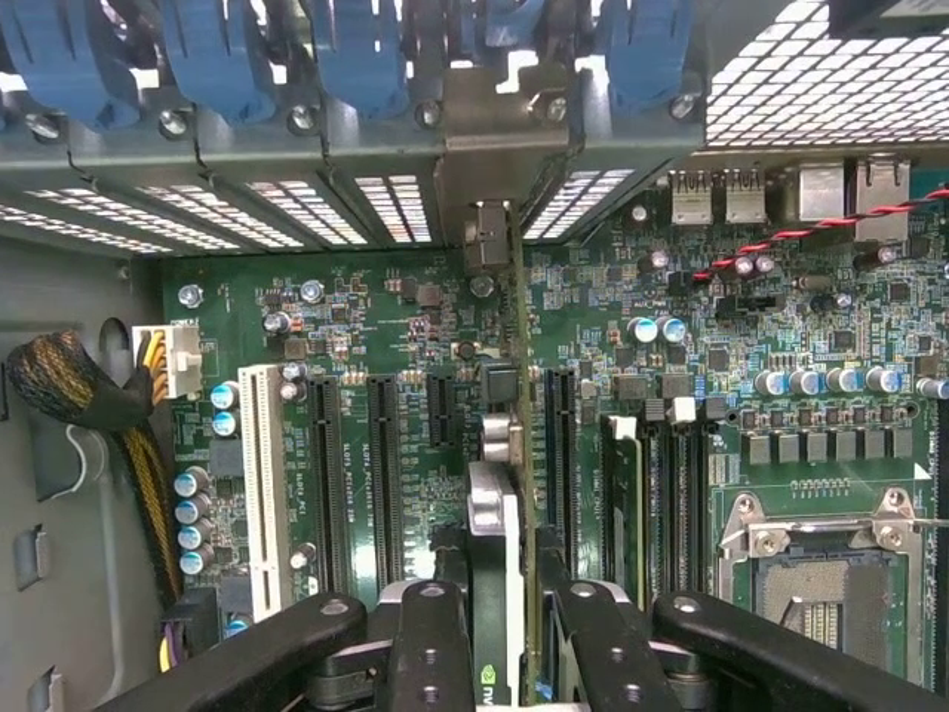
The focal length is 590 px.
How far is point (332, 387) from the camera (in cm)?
20.0
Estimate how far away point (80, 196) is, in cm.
11.1
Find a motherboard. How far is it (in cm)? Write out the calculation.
Location: (733, 445)
Endpoints: (203, 390), (938, 444)
Apparent size = sqrt((938 - 203)**2 + (444 - 390)**2) = 737 px
Real size ~ 26.4 cm
Depth = focal length * real size / apparent size = 590 * 26.4 / 737 = 21.1 cm
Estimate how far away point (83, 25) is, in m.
0.08
